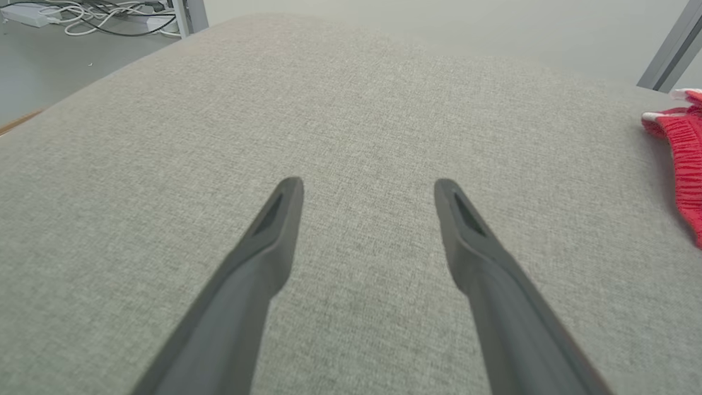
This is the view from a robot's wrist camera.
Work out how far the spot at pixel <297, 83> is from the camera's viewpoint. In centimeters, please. 27.7 centimeters.
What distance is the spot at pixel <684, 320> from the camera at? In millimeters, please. 146 millimeters.
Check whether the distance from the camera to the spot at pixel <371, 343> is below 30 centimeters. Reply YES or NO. YES.
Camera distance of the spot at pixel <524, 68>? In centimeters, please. 32.9 centimeters.
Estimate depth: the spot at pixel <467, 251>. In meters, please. 0.076 meters.
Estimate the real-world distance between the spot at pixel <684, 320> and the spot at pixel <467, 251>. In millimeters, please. 151 millimeters.
